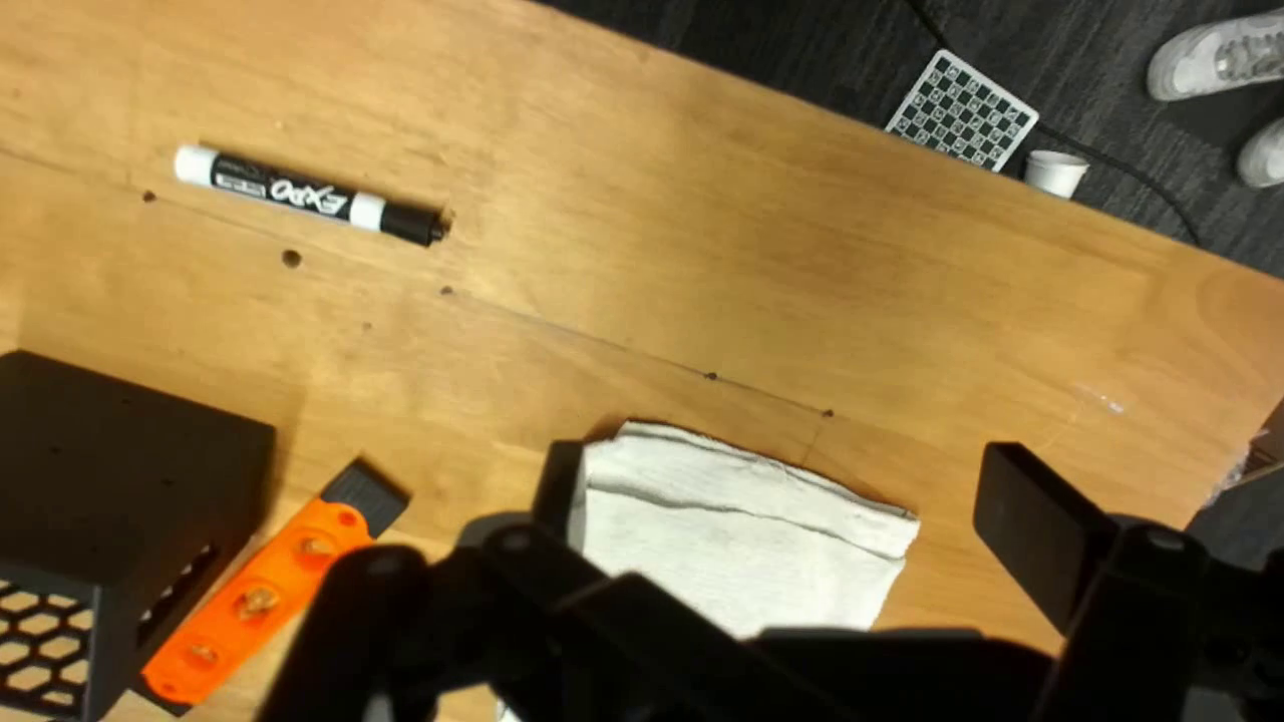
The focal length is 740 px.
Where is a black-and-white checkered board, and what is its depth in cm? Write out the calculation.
Pixel: (963, 110)
Opposite edges: (912, 86), (1012, 156)
Size in pixels = √((1012 - 912)² + (156 - 86)²) = 122 px
True size ≈ 21.9 cm
Distance from the camera = focal length · true size / size in pixels = 740 · 21.9 / 122 = 132.8 cm
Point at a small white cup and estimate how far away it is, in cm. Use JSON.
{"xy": [1055, 173], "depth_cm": 125.4}
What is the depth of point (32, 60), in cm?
33.6
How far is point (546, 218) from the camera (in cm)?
36.7
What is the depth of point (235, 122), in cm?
34.7
